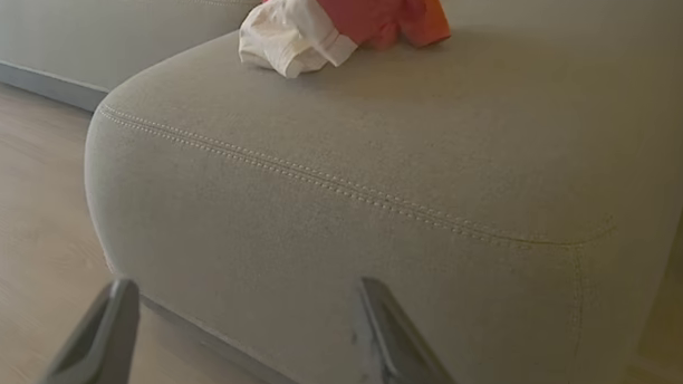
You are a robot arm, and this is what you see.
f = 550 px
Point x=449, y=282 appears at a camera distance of 0.409m.
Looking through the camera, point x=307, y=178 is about 0.459m away.
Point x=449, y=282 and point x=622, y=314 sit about 0.126m from each other.
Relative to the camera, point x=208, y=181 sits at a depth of 0.508m.
